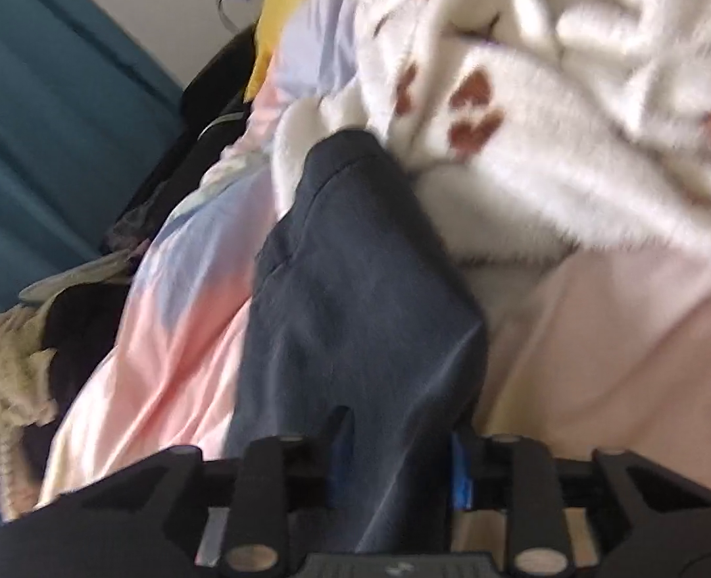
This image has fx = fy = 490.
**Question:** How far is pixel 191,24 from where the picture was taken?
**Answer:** Approximately 1.388 metres

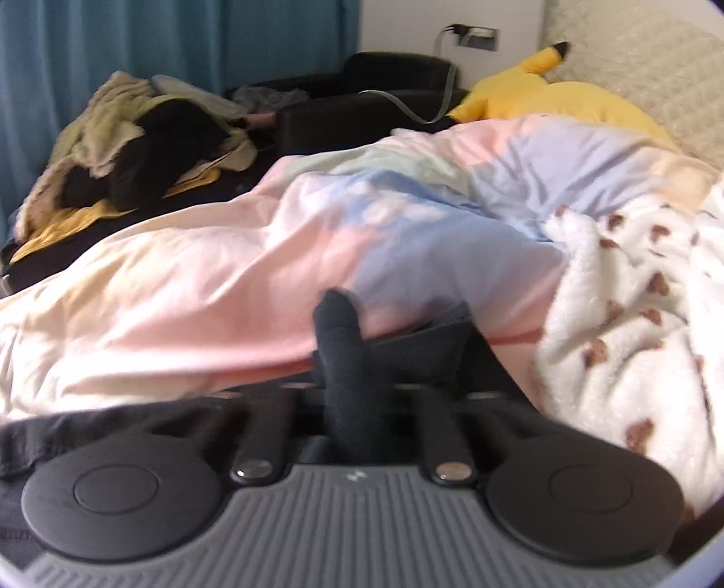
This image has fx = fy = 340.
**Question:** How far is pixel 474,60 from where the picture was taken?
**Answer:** Approximately 0.918 metres

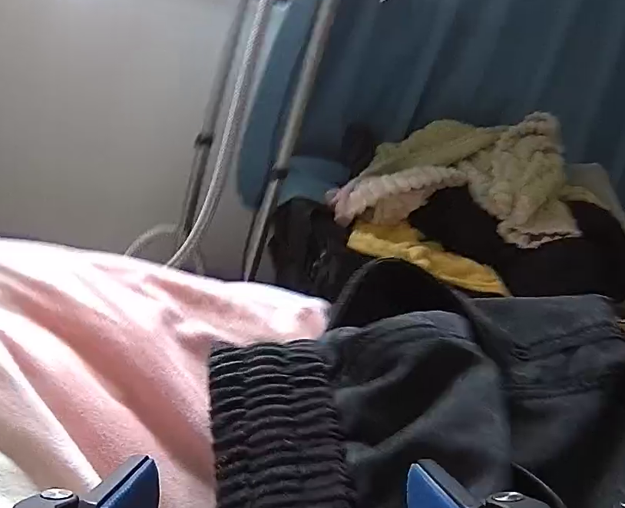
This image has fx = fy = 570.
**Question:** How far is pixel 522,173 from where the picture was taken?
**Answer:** Approximately 1.199 metres

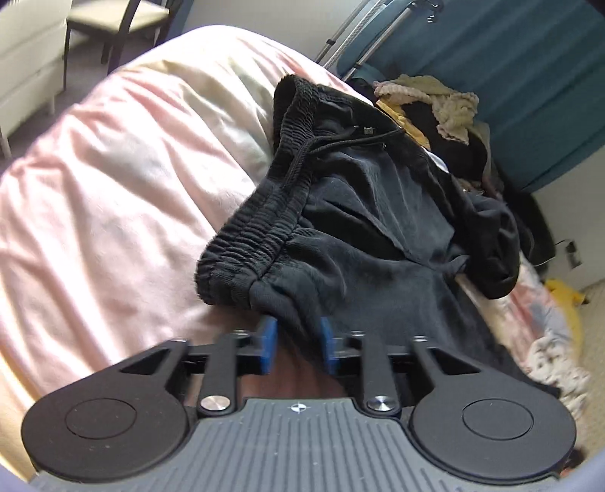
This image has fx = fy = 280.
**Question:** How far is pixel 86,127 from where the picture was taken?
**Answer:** Approximately 0.206 metres

